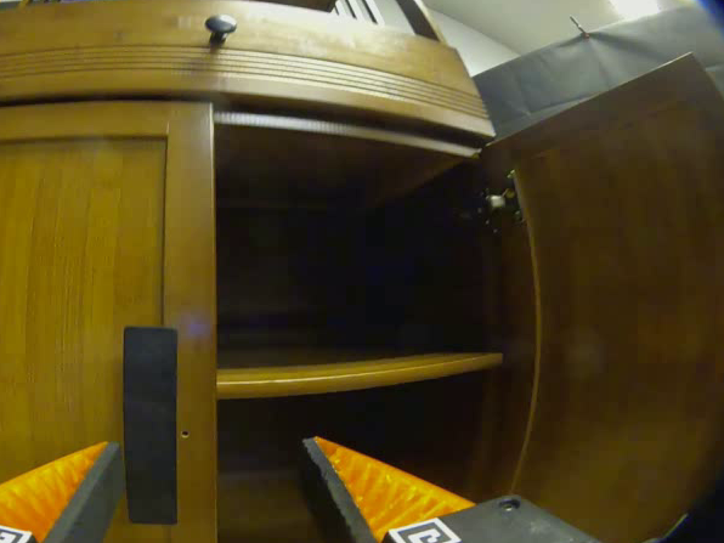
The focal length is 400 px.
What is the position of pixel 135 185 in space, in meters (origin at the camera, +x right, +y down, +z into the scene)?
(-0.143, -0.066, 0.215)

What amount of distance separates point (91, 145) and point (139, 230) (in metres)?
0.080

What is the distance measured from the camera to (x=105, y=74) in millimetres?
209

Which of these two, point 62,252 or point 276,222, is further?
point 276,222

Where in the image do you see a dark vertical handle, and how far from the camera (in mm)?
(150,423), 180 mm

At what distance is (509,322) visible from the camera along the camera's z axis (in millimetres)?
361

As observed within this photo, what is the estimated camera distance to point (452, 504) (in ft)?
0.330

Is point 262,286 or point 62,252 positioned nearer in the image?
point 62,252

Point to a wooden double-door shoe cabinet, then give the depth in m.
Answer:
(186, 62), 0.241 m

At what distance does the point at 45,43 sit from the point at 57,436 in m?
0.358

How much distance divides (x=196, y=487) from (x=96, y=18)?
17.48 inches

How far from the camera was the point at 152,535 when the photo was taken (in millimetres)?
193

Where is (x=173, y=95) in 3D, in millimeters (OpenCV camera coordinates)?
(-127, -151, 235)

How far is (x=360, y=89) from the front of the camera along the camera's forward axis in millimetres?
307

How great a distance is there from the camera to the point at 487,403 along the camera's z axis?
14.77 inches

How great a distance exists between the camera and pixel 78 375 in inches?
7.28

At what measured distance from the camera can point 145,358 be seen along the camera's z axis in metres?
0.184

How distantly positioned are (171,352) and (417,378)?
0.631 feet

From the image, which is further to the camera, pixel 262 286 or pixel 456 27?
pixel 456 27
